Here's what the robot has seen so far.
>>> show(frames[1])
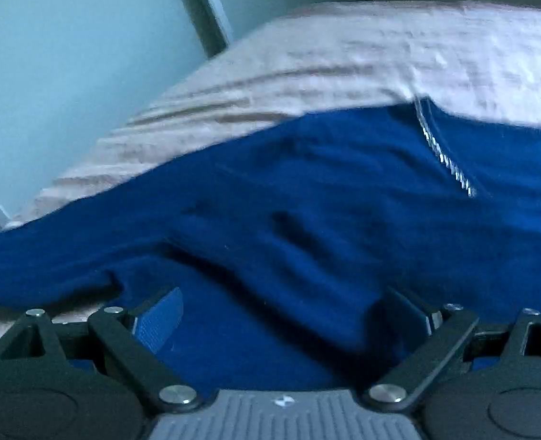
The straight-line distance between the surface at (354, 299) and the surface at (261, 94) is 25.9 cm.
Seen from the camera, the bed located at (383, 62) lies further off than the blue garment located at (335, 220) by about 13.0 cm.
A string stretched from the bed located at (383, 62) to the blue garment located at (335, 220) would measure 21.7 cm.
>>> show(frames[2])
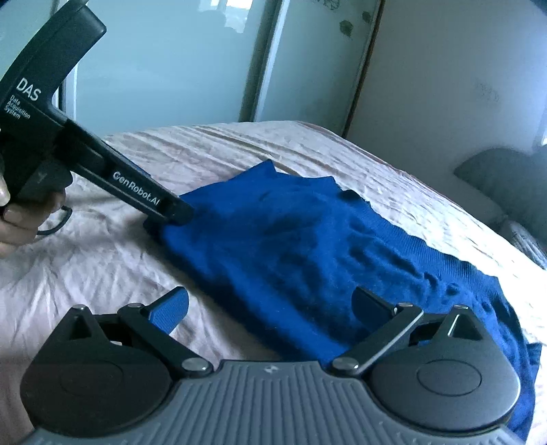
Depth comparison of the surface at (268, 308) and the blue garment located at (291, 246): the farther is the blue garment located at (291, 246).
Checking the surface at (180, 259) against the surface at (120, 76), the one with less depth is the surface at (180, 259).
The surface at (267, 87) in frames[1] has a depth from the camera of 35.3 cm.
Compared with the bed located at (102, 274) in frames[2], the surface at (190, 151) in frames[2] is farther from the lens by 21.8 cm.
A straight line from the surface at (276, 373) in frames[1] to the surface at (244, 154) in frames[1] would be 17.5 cm long.
